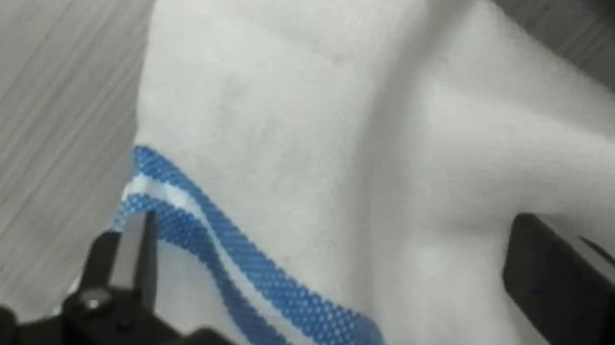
depth to the point at 450,278:
16.7 cm.
the point at 375,136 vs the point at 24,282 closest:
The point at 375,136.
larger camera distance the folded white fabric dish cloth at 303,144 or the point at 103,257:
The folded white fabric dish cloth at 303,144.
the point at 268,123 camera range:
15.2 cm.
depth at the point at 59,61:
17.5 cm.
the point at 457,171 depth:
15.8 cm.
